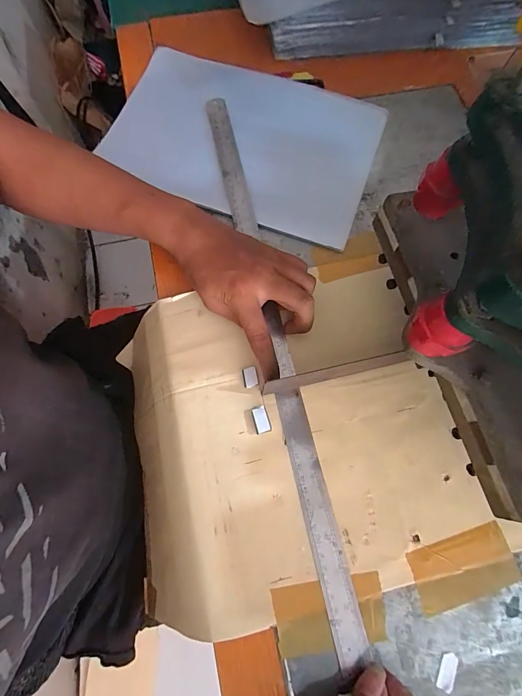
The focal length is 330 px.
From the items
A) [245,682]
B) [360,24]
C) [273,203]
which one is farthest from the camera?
[360,24]

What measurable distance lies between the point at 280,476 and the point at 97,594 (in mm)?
279

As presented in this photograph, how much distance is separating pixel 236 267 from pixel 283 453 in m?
0.176

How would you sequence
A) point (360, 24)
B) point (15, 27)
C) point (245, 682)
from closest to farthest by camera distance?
1. point (245, 682)
2. point (360, 24)
3. point (15, 27)

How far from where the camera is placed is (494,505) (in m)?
0.237

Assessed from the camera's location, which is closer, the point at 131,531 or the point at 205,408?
the point at 205,408

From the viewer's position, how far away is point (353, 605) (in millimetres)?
268

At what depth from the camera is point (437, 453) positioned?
0.306 m

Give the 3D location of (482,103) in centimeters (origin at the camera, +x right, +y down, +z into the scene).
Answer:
(13.7, -15.0, 20.4)

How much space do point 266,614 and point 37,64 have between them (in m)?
1.899

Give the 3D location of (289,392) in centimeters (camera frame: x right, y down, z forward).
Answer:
(2.8, 4.3, 32.1)

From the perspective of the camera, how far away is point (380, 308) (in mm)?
355

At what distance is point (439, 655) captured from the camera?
261 millimetres

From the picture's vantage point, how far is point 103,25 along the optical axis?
181.7 cm

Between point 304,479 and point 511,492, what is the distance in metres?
0.150

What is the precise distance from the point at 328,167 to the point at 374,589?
0.436 metres

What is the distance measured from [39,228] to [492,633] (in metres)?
1.310

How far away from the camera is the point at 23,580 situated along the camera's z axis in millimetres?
199

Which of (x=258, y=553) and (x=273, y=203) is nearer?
(x=258, y=553)

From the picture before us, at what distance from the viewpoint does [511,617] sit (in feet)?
0.885

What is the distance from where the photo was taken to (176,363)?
330mm

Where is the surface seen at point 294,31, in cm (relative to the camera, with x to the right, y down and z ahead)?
(4.5, -42.6, 44.6)
